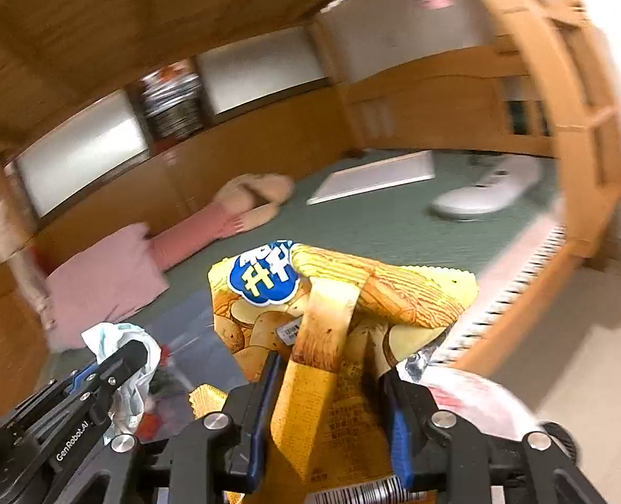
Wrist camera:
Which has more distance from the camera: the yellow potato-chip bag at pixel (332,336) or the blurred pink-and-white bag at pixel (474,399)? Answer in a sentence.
Depth comparison of the blurred pink-and-white bag at pixel (474,399) and the yellow potato-chip bag at pixel (332,336): the farther is the blurred pink-and-white bag.
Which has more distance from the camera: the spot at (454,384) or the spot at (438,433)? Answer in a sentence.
Depth comparison of the spot at (438,433) and the spot at (454,384): the farther is the spot at (454,384).
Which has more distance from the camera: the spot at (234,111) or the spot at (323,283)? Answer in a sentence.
Depth comparison of the spot at (323,283) and the spot at (234,111): the farther is the spot at (234,111).
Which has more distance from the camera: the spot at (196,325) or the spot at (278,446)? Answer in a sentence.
Depth comparison of the spot at (278,446) and the spot at (196,325): the farther is the spot at (196,325).
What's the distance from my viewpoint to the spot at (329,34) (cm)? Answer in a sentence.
As far as I can tell, the spot at (329,34) is 161.7 cm from the camera.
